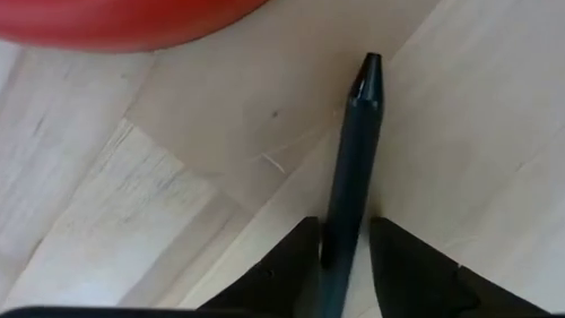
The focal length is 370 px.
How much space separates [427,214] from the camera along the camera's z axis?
10.2cm

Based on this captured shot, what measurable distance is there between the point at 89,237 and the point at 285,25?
0.279ft

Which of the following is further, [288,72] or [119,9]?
[288,72]

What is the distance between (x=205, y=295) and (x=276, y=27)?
8.3 centimetres

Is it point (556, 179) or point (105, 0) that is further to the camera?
point (556, 179)

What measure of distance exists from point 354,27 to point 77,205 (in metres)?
0.094

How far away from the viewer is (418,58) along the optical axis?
0.092m

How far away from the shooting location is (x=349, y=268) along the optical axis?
103mm

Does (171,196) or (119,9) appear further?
(171,196)

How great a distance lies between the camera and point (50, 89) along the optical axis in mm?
102

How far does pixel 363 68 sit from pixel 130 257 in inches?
3.48

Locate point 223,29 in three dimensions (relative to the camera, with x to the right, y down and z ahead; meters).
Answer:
(-0.015, -0.032, 0.094)

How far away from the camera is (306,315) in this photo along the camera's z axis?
78 mm

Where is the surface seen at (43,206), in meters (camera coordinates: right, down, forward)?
(-0.071, 0.014, 0.112)

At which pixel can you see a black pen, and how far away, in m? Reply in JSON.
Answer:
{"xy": [348, 178], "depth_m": 0.094}

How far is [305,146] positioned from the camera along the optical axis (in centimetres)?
10.0

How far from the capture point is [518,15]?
0.087m

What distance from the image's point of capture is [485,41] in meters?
0.089
